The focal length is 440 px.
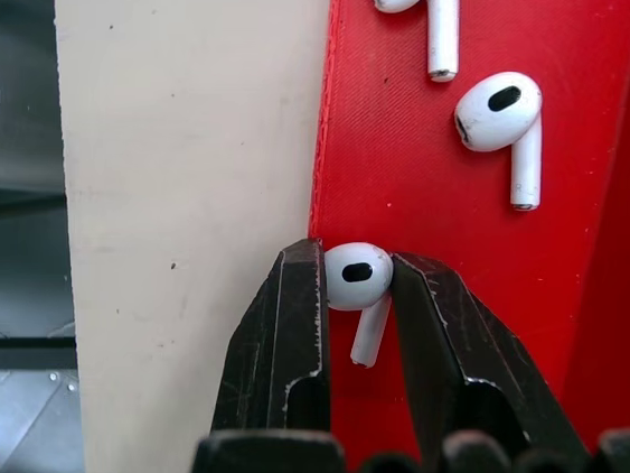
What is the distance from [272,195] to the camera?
11.0 centimetres

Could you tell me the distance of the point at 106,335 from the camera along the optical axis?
0.119 meters

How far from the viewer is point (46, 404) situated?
0.765 metres

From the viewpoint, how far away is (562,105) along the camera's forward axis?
104 mm

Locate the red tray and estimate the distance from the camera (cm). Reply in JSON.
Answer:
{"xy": [556, 279], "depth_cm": 11.1}

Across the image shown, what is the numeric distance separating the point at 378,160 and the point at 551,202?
0.145 ft

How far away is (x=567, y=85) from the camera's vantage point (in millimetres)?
103

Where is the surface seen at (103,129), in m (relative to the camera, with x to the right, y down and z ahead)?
(-0.052, -0.026, 0.109)

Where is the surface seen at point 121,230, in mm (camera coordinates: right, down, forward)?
(-49, -2, 113)

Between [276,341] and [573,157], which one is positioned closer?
[276,341]

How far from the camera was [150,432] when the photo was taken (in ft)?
0.404

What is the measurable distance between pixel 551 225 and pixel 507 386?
6.3 cm

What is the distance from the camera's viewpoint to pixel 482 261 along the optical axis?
0.110 metres

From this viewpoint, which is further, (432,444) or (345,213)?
(345,213)

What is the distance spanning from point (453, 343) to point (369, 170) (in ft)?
0.179

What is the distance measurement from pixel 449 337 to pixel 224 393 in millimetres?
34

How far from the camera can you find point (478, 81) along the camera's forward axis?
103mm

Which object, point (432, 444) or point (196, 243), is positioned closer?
point (432, 444)
